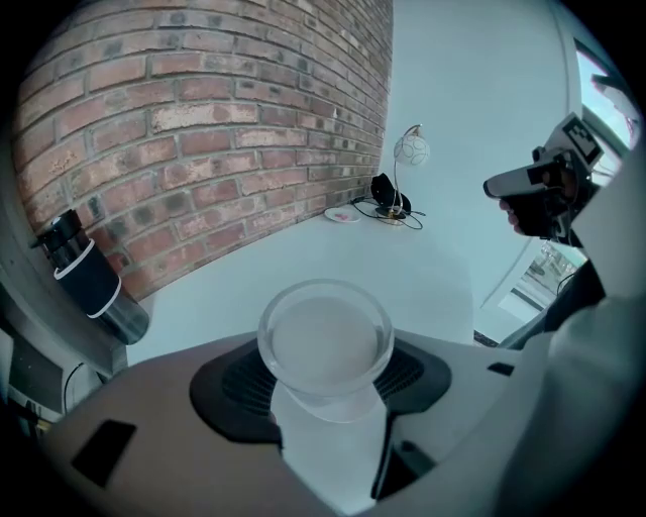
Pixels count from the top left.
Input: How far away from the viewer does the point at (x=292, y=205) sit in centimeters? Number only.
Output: 50
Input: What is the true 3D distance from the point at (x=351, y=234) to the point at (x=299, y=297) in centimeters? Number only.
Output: 45
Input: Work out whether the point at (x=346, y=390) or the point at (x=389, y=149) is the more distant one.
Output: point at (x=389, y=149)
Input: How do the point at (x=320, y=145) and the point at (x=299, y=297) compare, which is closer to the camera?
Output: point at (x=299, y=297)
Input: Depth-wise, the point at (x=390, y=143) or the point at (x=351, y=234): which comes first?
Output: point at (x=351, y=234)
